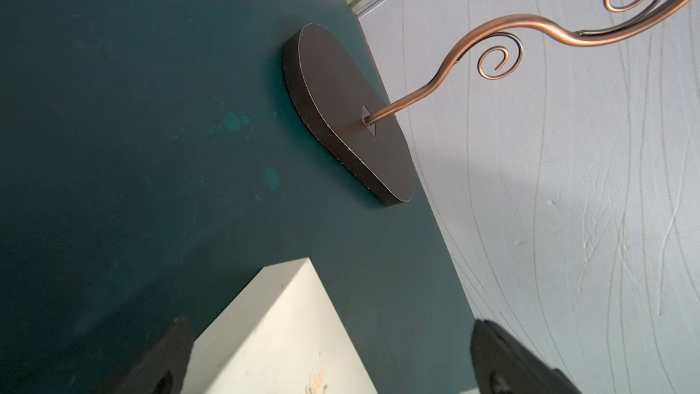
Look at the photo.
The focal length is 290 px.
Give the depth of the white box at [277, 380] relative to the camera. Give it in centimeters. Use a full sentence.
The camera sees the white box at [277, 380] at a depth of 11 cm.
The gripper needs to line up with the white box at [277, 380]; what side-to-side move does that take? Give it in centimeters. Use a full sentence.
In the left-right direction, the white box at [277, 380] is displaced from the claw by 2 cm left.
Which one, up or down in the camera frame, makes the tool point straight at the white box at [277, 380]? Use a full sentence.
For the fingers to point right at the white box at [277, 380], the wrist-cam view says move down.
